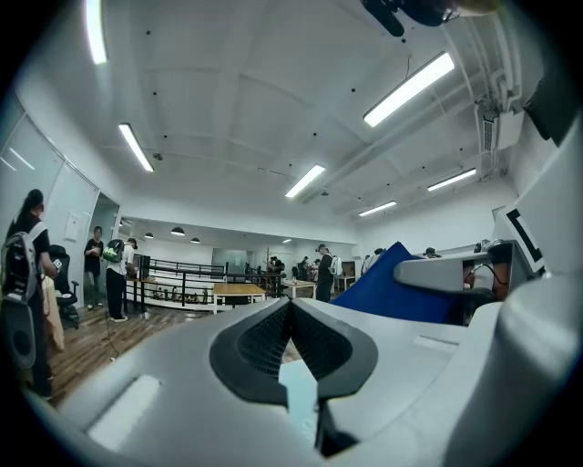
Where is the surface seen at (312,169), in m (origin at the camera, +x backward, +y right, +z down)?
(-2.106, 0.368, -1.002)

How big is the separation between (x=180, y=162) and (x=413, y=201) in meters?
6.867

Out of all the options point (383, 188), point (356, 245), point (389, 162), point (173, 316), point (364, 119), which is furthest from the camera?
point (356, 245)

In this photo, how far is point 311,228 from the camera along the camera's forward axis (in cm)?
474.2

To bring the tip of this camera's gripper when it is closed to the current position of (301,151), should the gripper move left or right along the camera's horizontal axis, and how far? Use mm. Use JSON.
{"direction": "right", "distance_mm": 229}

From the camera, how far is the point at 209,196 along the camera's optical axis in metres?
3.395

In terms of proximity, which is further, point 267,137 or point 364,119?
point 267,137

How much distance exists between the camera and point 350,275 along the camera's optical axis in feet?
17.843

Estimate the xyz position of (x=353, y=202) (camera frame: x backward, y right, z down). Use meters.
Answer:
(-4.564, 2.256, -1.022)

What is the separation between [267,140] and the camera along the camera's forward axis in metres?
2.499

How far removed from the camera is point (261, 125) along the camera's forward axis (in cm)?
217.5

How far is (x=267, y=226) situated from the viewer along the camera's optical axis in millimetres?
4024

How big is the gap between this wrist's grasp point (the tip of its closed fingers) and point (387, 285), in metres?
0.107

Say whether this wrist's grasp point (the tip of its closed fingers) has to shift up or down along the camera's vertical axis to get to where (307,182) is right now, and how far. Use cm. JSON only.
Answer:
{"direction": "up", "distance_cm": 94.6}

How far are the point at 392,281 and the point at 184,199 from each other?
424.5 centimetres

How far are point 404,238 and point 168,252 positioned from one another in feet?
31.655

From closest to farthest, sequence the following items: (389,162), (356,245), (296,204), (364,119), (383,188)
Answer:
(364,119) → (389,162) → (383,188) → (296,204) → (356,245)

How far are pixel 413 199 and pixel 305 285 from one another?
437.5 centimetres

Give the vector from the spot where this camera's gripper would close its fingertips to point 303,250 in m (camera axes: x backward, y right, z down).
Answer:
(-6.821, 0.684, 0.944)

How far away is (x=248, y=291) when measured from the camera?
101.15 inches

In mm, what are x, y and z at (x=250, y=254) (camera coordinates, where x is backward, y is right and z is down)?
(-6532, -1920, 1136)

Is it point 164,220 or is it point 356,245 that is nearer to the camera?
point 164,220

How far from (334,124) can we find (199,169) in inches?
135.04

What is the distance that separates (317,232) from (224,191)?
3.294 m

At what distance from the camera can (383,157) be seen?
2501mm

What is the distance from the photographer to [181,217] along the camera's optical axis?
2.987m

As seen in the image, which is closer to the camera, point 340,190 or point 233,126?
point 233,126
